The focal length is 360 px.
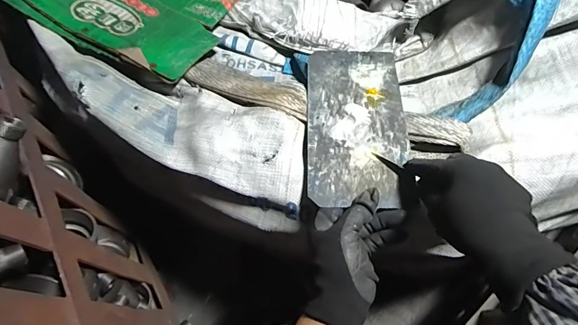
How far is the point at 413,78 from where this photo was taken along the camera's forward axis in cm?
51.3

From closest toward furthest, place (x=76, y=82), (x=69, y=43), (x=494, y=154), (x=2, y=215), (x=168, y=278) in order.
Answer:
1. (x=2, y=215)
2. (x=494, y=154)
3. (x=76, y=82)
4. (x=69, y=43)
5. (x=168, y=278)

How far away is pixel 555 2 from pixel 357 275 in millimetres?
370

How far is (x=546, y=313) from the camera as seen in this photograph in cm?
22.9

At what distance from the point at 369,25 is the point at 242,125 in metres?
0.292

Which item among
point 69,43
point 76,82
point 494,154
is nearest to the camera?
point 494,154

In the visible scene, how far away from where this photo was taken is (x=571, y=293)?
232 mm

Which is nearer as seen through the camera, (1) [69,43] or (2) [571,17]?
(2) [571,17]

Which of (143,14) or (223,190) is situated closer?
(223,190)

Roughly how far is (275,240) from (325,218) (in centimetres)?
20.7

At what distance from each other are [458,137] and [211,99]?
310 millimetres

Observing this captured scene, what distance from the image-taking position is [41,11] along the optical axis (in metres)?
0.476

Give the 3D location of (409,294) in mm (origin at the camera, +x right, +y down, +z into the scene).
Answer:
(280, 307, 836)

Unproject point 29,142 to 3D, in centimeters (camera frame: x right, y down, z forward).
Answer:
(-32.3, -2.5, 44.8)

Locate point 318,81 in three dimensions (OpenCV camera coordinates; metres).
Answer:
(0.039, -0.107, 0.476)

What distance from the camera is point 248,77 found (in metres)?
0.514

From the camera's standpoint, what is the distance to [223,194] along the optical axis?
0.451 m

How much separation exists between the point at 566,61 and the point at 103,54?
0.566m

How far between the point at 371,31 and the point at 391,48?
0.053 meters

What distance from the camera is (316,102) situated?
1.504ft

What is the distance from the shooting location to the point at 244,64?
55.4 cm

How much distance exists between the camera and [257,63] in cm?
55.5
